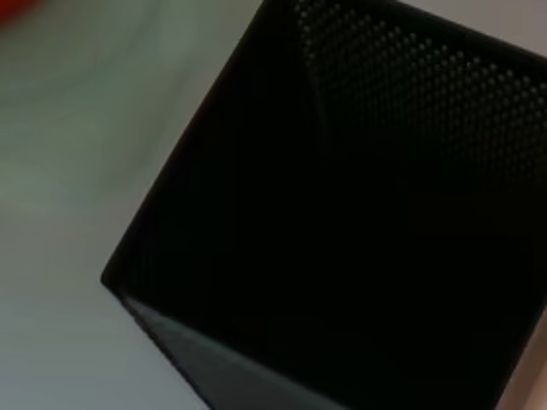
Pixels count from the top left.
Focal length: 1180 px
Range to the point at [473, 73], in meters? 0.227
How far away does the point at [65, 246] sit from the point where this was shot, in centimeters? 33.2
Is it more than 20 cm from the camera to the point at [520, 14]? yes
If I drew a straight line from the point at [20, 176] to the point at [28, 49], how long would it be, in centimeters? 4.1
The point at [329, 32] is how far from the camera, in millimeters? 241
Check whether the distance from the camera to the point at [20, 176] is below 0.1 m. no
